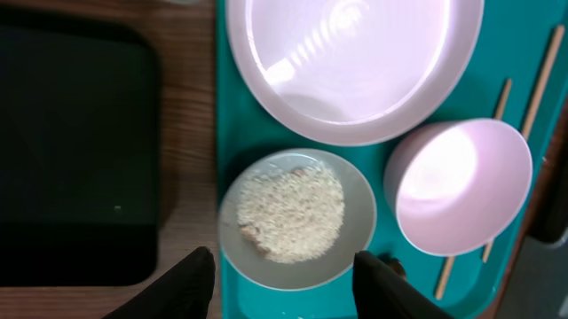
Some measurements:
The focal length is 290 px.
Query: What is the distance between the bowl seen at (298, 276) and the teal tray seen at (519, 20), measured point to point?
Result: 28.6 cm
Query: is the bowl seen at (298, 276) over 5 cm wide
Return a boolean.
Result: True
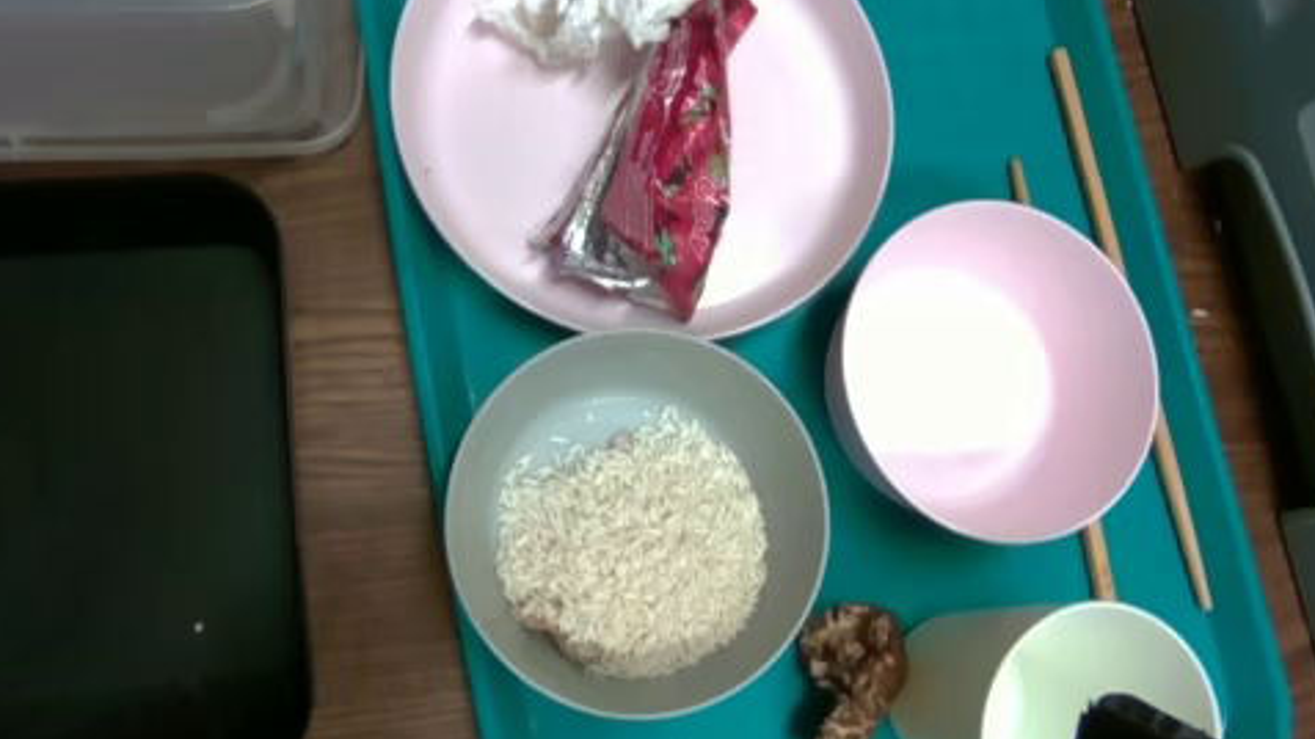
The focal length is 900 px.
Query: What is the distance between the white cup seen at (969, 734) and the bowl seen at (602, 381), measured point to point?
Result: 15.9 cm
